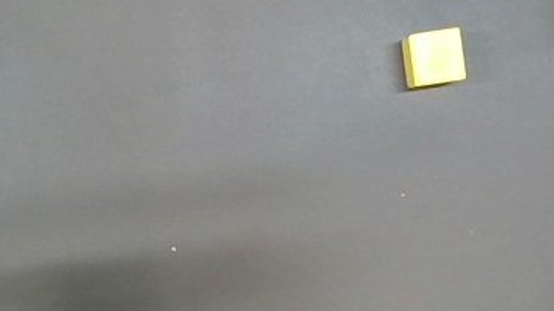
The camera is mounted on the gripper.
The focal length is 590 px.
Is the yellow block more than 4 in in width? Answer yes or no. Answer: no
